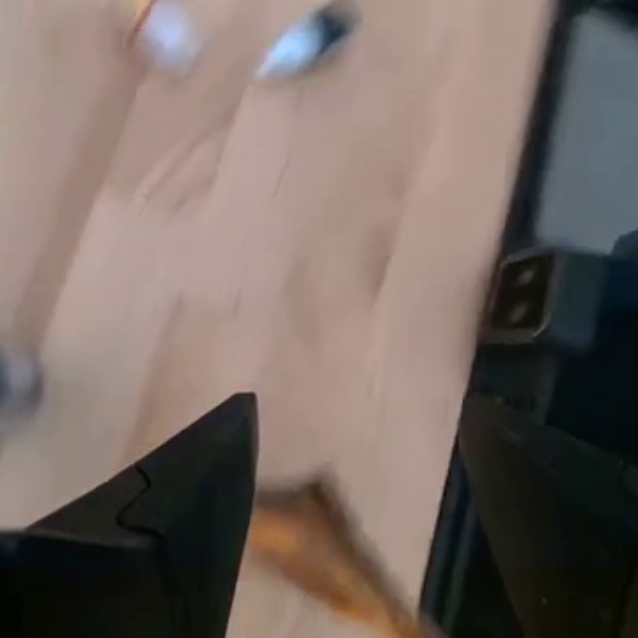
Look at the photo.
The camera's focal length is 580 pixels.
- Which side of the fingers is the brown packet at pixel (311, 539) on, and how far over? In cm, please. Roughly is fine. Spell it out.
- left one centimetre
- Determine the axial distance between the fingertips and the brown packet at pixel (311, 539). In cm, please. Roughly is fine. Spell it out.
- eleven centimetres
